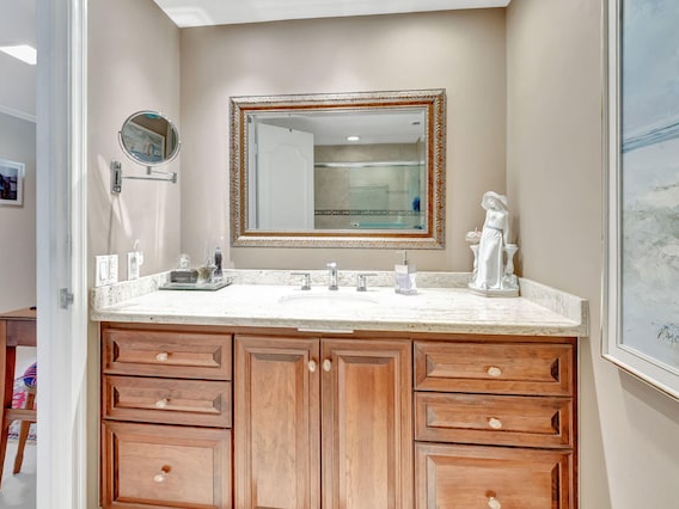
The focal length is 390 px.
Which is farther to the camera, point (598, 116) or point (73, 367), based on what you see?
point (73, 367)

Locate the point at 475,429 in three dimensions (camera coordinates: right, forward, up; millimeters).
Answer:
(464, 1340, -601)

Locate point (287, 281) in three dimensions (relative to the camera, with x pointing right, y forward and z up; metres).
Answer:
(-0.29, 2.13, -0.15)

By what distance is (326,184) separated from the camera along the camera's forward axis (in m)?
2.11

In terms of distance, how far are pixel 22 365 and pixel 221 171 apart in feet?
10.00

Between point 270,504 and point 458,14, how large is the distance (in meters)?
2.39

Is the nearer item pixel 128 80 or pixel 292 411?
pixel 292 411

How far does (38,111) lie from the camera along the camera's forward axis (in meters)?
1.36

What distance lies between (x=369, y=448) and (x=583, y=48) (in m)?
1.51

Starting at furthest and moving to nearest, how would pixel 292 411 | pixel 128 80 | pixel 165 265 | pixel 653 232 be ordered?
pixel 165 265 > pixel 128 80 > pixel 292 411 > pixel 653 232

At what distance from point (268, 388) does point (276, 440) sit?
0.19 m

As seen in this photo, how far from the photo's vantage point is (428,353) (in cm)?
136

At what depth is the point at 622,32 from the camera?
1.00m

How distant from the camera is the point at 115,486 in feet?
4.86

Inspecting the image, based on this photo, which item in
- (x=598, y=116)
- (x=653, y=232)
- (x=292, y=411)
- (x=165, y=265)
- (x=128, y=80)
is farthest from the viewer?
(x=165, y=265)

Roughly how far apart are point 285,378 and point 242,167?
1.24 m

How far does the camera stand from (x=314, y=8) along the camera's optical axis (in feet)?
6.55

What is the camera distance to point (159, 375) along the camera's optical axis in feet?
4.79

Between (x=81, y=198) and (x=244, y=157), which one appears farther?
(x=244, y=157)

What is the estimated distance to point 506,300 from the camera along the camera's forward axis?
1.72m

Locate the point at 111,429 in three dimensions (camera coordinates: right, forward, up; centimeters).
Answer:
(-88, 148, -68)

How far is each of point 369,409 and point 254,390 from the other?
1.41 feet

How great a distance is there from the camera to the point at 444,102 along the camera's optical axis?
2024 millimetres
